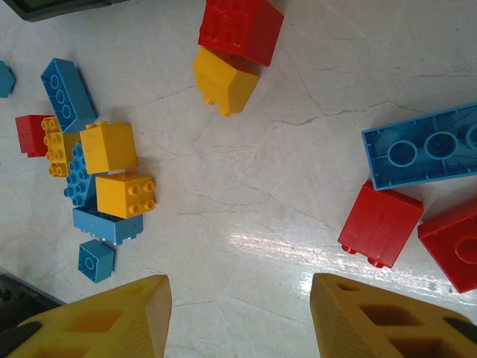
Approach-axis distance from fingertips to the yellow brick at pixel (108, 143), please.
approx. 166 millimetres

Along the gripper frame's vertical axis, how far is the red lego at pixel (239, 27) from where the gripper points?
77 millimetres up

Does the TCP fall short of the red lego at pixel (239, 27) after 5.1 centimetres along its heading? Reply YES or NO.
YES

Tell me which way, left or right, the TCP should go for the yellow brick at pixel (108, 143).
left

